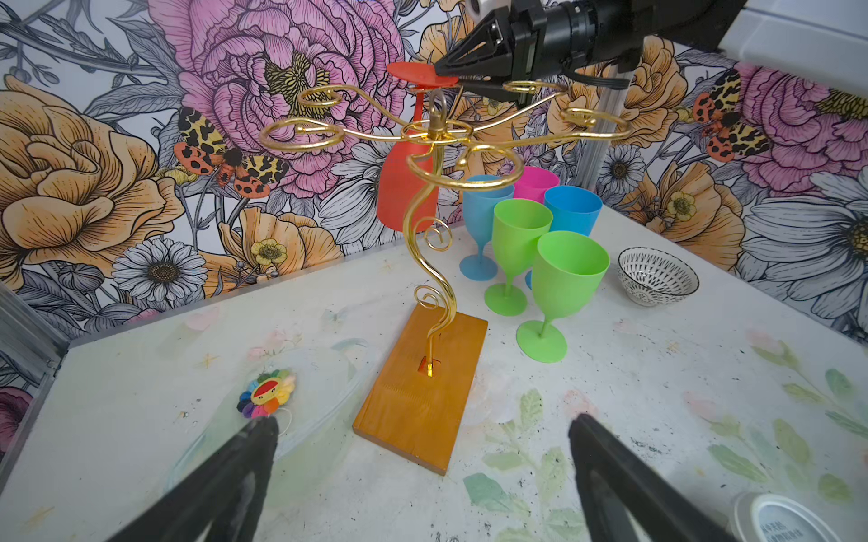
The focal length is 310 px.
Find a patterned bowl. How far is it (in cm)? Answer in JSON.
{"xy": [658, 279], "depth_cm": 54.1}
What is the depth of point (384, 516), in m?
0.321
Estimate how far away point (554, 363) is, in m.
0.448
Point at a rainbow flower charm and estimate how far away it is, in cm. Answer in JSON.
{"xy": [269, 390], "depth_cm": 40.5}
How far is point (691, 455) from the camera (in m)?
0.357
